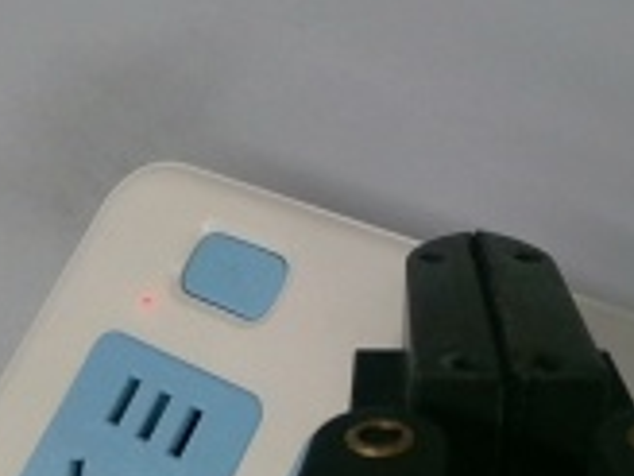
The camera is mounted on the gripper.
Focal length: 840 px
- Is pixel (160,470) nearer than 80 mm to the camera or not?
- no
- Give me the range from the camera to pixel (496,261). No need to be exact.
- 95 mm
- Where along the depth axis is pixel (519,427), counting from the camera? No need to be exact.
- 74 mm
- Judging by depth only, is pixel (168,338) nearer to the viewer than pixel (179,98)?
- yes
